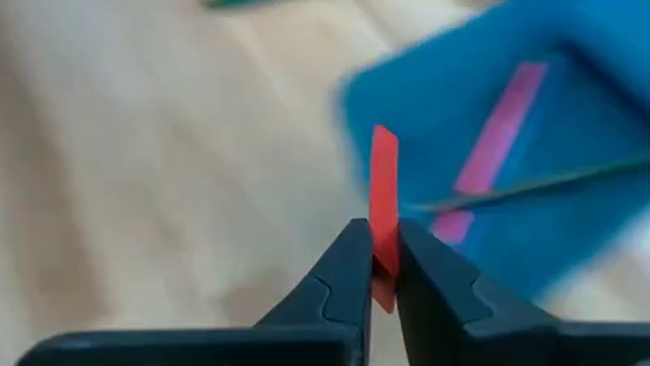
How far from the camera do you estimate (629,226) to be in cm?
23.0

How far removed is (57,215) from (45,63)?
0.121m

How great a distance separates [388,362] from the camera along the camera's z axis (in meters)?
0.210

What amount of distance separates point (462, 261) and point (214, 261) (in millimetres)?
179

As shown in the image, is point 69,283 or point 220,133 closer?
point 69,283

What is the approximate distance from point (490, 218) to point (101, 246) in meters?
0.214

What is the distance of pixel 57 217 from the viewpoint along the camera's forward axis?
0.252 m

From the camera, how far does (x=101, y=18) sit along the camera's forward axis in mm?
322

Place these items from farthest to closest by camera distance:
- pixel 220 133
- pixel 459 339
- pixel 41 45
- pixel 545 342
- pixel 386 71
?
pixel 41 45
pixel 220 133
pixel 386 71
pixel 459 339
pixel 545 342

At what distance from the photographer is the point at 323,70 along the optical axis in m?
0.290

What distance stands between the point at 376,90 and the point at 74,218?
0.601 ft

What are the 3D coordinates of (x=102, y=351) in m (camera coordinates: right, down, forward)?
(-0.018, 0.013, 0.036)

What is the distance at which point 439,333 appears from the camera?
0.067 m

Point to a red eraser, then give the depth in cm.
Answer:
(385, 195), 11.0 cm

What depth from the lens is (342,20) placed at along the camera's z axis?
0.310 metres

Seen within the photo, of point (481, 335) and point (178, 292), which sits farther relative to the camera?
point (178, 292)

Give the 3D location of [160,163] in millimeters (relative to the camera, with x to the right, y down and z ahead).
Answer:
(-98, -12, 265)

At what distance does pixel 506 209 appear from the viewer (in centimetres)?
24.0
